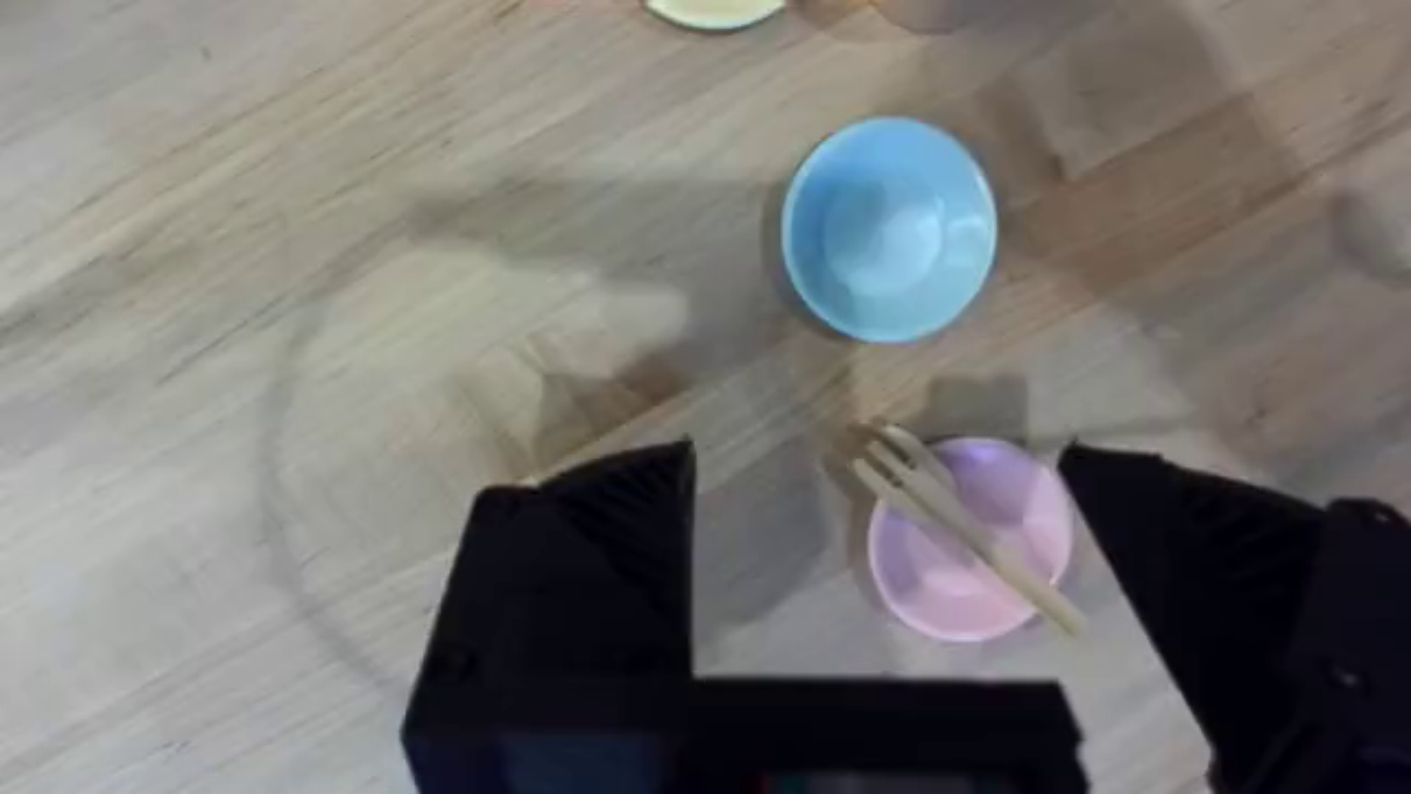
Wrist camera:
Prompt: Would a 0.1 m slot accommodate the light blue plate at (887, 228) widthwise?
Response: yes

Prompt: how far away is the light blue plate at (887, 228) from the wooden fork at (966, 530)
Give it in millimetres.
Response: 117 mm

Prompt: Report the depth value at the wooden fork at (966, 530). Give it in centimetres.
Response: 30.3 cm

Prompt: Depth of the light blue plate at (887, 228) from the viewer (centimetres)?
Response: 29.7 cm

